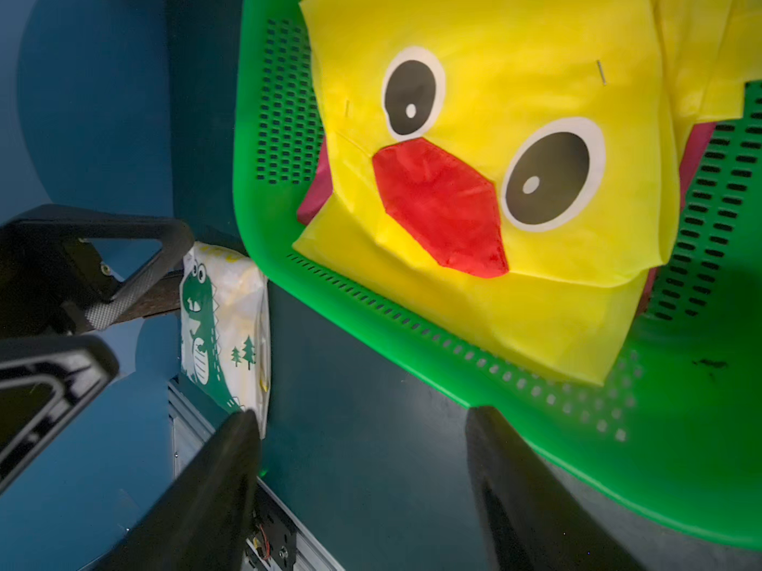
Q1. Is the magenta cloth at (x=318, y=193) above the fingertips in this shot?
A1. Yes.

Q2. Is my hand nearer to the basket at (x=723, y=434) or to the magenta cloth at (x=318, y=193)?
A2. I'd say the basket.

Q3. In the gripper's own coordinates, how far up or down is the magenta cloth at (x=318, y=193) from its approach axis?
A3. Move 3.0 cm down.

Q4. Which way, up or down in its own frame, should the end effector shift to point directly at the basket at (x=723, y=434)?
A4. Move the gripper down.

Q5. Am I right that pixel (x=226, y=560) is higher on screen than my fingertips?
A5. No.

